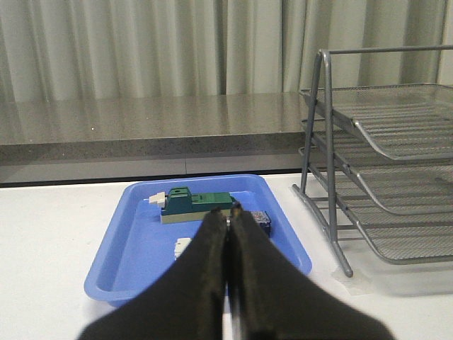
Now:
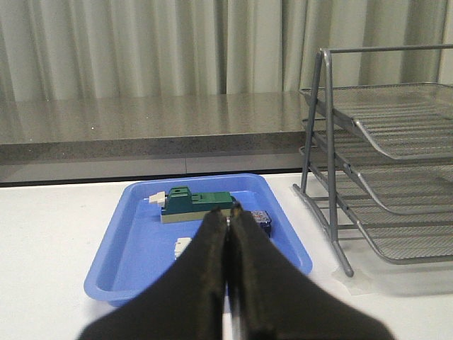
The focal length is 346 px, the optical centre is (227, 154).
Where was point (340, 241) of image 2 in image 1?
[339, 242]
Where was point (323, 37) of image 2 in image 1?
[323, 39]
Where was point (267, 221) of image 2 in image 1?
[266, 221]
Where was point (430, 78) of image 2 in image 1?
[430, 79]
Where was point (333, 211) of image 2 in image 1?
[333, 211]
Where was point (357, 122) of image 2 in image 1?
[356, 122]
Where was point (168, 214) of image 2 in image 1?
[167, 215]
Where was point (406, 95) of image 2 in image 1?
[405, 96]
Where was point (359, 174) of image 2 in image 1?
[359, 175]
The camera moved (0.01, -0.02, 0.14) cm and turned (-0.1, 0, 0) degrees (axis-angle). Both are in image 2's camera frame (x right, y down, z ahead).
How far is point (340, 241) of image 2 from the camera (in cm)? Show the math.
Match in image 1: (339, 242)
Lens distortion: small
Without the rotation = (339, 242) rotated by (0.1, 0, 0) degrees = (339, 241)
Shift in x = 339 − 340 = -1 px, too small to triangulate
Depth ≈ 50.9 cm
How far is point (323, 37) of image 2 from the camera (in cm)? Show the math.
Match in image 1: (323, 39)
Lens distortion: small
Without the rotation = (323, 39) rotated by (0.1, 0, 0) degrees = (323, 38)
Shift in y = 38 − 37 = 1 px, too small to triangulate
Depth ≈ 127.7 cm
